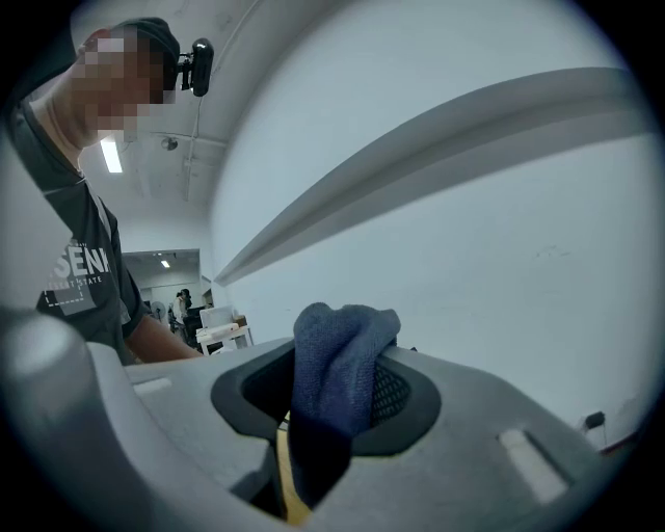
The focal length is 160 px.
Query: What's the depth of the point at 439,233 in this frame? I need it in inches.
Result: 16.5 in
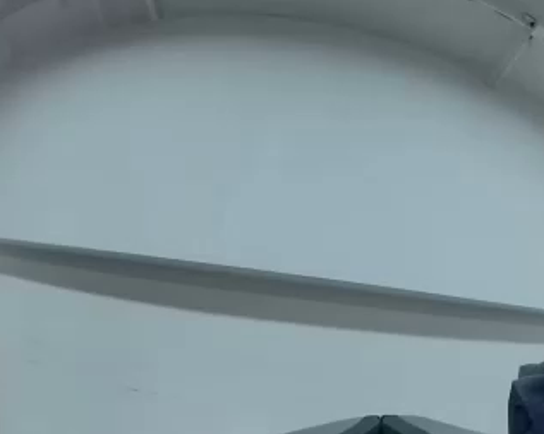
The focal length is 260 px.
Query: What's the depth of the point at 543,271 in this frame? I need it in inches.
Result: 29.3 in
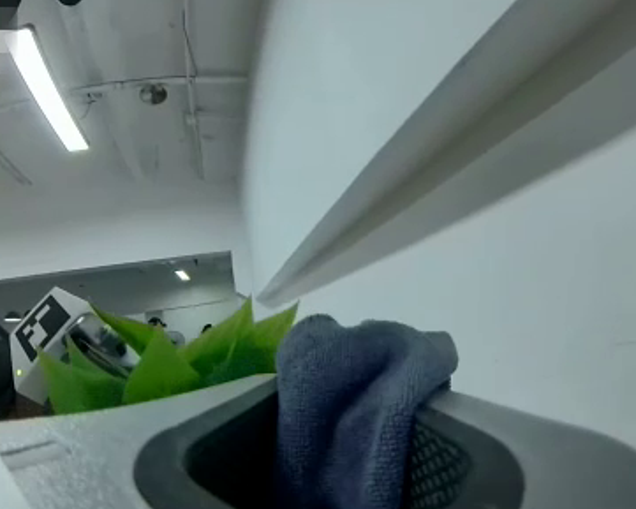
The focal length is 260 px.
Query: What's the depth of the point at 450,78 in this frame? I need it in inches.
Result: 12.0 in
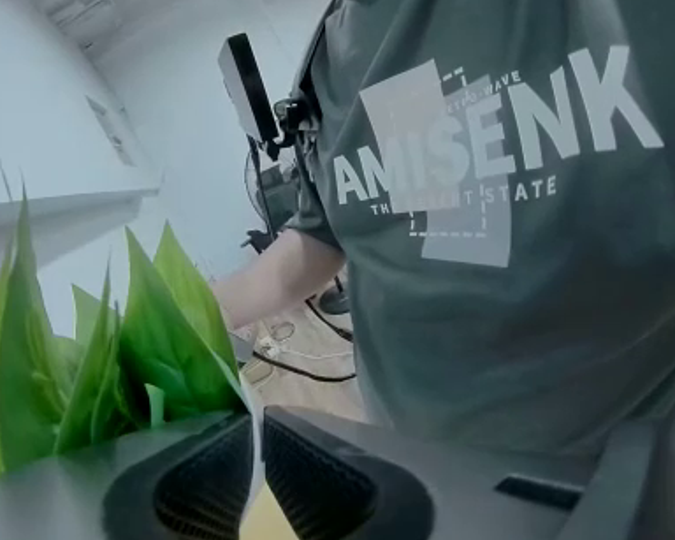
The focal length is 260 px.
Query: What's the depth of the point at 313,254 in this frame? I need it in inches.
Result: 12.7 in
